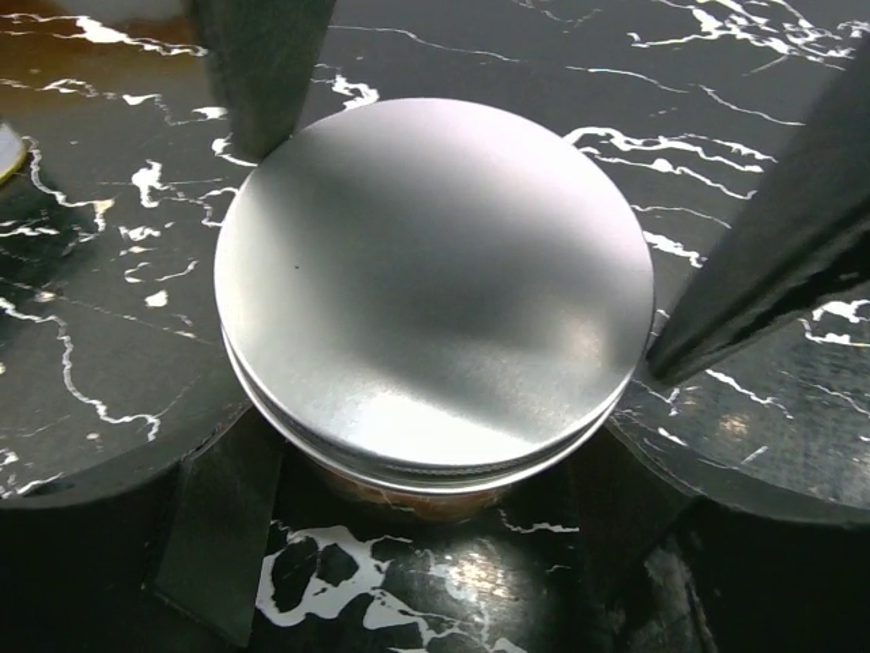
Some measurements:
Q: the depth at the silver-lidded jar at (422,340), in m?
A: 0.090 m
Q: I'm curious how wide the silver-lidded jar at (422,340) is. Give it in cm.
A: 8.2 cm
